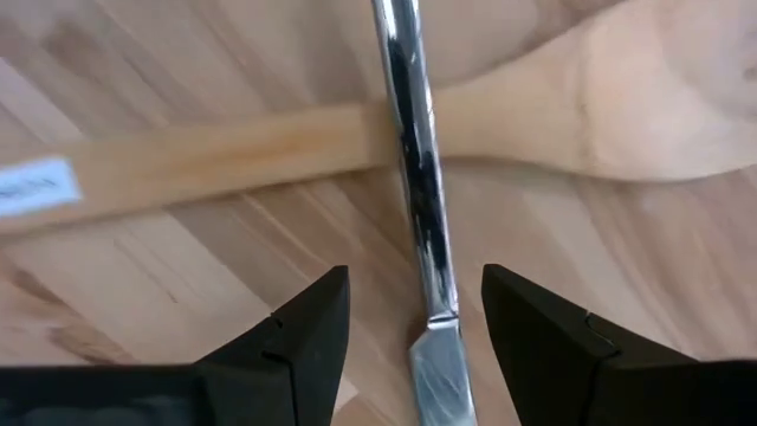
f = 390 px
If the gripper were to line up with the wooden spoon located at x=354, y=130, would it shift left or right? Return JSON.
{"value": "left"}

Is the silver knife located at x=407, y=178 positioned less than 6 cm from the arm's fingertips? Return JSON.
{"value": true}

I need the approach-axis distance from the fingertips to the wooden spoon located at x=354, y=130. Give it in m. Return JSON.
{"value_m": 0.017}

